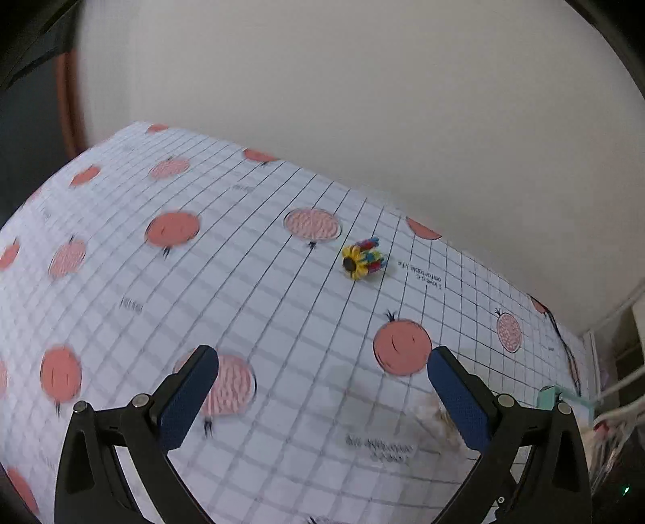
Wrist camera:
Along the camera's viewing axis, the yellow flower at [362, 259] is 24.4 cm out.
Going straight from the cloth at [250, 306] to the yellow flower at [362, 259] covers 11.7 cm.
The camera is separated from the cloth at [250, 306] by 22.2 cm.
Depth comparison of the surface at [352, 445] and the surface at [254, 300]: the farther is the surface at [254, 300].
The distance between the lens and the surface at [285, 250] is 27.0 cm.
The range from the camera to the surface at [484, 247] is 41.1 cm.
